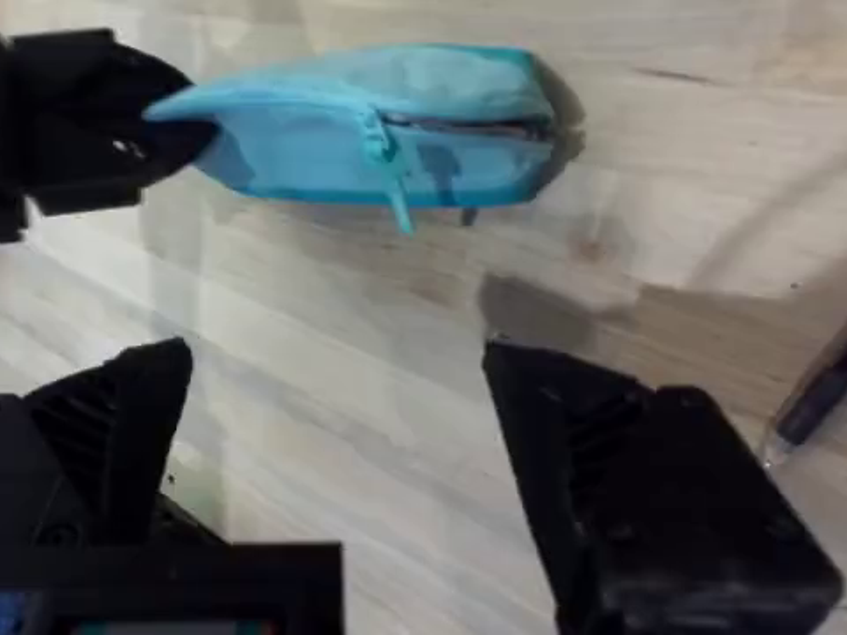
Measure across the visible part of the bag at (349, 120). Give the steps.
True span ≈ 7.9 cm
Opposite edges: (340, 53), (361, 201)
Apparent span = √((361 - 340)² + (201 - 53)²) = 149 px
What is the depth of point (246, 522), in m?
0.489
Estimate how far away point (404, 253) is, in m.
0.377
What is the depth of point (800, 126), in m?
0.259
